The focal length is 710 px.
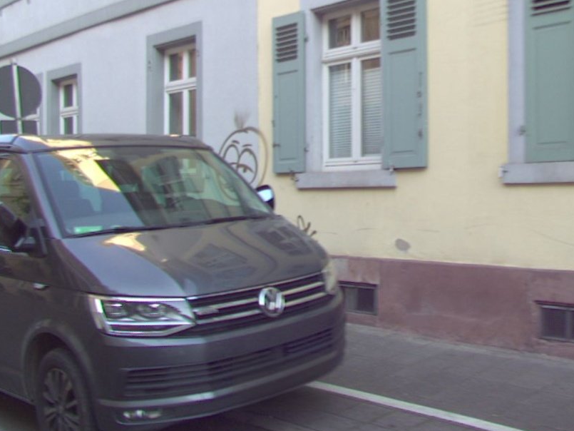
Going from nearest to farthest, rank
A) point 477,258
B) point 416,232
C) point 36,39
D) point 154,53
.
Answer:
point 477,258 < point 416,232 < point 154,53 < point 36,39

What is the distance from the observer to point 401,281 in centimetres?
693

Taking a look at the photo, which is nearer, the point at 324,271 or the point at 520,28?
the point at 324,271

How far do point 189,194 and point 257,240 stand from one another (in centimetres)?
74

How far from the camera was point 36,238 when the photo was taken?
4374mm

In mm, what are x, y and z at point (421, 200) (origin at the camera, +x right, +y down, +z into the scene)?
(1300, -134, 6765)

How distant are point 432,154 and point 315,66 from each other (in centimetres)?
195

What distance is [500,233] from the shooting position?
6109 millimetres

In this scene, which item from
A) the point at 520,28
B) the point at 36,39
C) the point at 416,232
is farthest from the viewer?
the point at 36,39

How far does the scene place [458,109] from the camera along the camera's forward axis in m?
6.40

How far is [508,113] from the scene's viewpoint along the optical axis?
19.7 feet

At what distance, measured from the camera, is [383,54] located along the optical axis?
24.2ft

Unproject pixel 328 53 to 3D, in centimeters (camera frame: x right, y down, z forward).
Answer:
(48, -177, 793)

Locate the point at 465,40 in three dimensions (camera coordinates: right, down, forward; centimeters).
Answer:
(165, -157, 635)

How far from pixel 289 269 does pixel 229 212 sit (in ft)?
2.63

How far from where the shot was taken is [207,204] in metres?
5.05

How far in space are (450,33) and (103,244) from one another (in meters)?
3.84

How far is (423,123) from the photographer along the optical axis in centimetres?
667

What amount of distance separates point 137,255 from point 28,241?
2.51 feet

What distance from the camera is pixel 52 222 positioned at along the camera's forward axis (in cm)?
435

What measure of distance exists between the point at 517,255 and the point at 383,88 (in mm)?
2180

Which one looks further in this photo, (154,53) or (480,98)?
(154,53)

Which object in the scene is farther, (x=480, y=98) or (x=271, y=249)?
(x=480, y=98)
